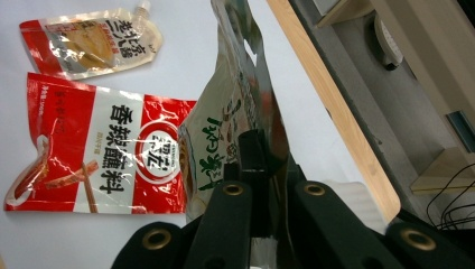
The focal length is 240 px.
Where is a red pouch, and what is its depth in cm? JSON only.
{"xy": [104, 169], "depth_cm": 27.9}
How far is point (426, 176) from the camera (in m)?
1.44
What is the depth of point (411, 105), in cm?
167.4
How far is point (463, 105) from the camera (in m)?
1.10
